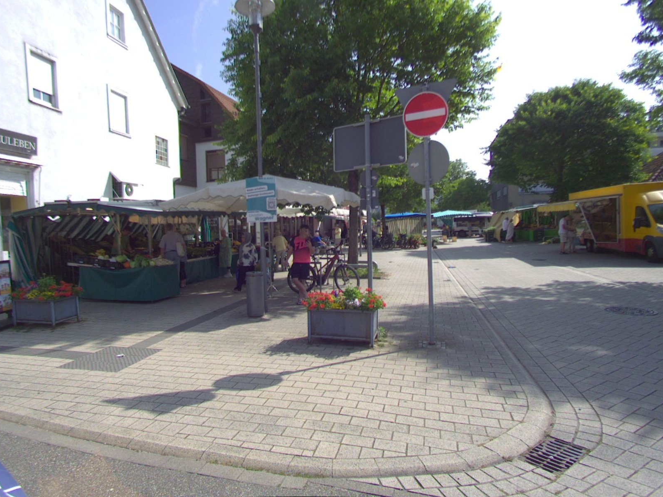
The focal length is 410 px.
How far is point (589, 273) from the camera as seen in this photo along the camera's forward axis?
12894 millimetres

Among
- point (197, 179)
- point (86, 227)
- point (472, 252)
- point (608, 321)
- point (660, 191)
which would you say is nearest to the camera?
point (608, 321)

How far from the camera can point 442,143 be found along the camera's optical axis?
5.66m

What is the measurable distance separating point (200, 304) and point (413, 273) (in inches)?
315

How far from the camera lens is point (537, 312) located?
7662 mm

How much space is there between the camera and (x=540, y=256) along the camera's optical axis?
62.3ft

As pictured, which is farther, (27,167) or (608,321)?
(27,167)

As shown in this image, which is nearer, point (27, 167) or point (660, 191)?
point (27, 167)

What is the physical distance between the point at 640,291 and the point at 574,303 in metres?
2.05

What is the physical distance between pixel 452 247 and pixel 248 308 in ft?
78.0

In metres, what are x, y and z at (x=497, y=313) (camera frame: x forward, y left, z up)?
(7.82, -3.03, -1.16)

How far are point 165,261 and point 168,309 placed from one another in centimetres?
158

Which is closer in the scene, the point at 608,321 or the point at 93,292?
the point at 608,321

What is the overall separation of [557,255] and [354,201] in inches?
542

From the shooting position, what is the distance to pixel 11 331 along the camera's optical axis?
261 inches

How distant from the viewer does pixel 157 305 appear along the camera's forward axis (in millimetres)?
8875

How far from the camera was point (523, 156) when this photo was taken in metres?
25.9

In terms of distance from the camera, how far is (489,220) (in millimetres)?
40727

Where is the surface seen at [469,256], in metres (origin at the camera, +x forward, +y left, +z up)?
(21.09, -6.83, -0.39)

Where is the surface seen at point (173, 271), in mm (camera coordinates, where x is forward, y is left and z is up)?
(9557, 3750, -541)

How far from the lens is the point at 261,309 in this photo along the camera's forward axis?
24.3 ft

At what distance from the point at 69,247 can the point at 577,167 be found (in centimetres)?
2820

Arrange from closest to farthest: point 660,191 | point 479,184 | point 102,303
point 102,303 → point 660,191 → point 479,184
